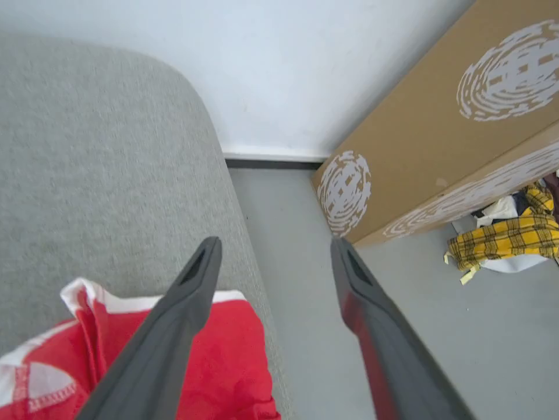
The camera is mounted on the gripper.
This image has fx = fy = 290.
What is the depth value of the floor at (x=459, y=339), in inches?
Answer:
Roughly 29.5 inches.
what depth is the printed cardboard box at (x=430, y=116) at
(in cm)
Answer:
51.8 centimetres from the camera.
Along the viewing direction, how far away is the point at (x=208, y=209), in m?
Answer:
Around 0.284 metres.
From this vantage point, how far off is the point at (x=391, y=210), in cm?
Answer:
62.7 centimetres or so.
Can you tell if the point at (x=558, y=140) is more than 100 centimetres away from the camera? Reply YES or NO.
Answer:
NO
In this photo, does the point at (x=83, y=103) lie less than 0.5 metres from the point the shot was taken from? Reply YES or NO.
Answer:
YES
